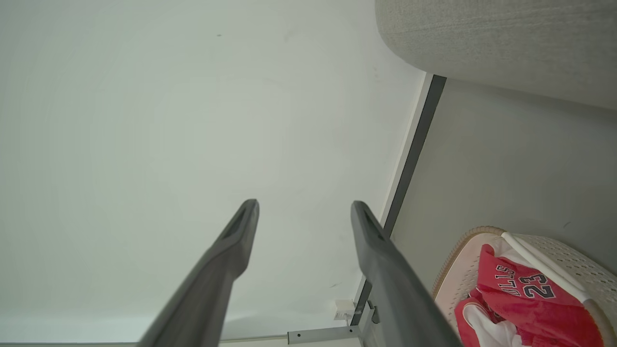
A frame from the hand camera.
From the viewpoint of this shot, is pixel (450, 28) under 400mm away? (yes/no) yes
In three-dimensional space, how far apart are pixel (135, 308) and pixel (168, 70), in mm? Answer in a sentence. My estimate is 938mm.
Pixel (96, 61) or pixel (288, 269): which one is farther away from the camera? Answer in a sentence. That's pixel (288, 269).
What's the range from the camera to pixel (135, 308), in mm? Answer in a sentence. I'd say 941mm.
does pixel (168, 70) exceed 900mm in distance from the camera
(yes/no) no
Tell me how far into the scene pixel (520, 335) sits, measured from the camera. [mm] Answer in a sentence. The depth is 336mm.
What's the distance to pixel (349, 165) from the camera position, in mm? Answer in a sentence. I'd say 736mm.
